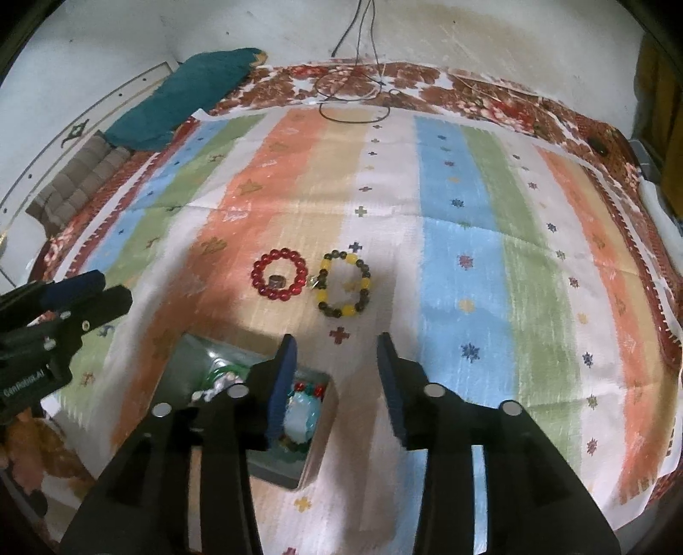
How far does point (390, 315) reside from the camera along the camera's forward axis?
0.877 ft

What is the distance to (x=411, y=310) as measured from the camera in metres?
0.268

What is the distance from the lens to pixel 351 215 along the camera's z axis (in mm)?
349

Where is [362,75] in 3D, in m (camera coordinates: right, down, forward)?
(0.071, -0.672, 0.673)

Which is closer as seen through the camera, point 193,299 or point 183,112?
point 193,299

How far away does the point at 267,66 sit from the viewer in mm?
755

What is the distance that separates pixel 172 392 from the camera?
0.183 metres

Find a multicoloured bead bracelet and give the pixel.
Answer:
(301, 416)

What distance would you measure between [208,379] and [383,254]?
242 mm

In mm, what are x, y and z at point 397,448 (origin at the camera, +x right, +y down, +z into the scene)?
(48, 144, 187)

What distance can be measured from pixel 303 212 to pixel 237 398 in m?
0.317

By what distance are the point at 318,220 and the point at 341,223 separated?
0.032 meters

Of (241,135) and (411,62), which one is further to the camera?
(411,62)

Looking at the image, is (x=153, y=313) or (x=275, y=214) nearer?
(x=153, y=313)

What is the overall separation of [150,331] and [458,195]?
475 mm

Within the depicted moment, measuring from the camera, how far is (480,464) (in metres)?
0.173

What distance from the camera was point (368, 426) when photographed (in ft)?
0.677

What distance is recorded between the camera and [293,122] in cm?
53.3
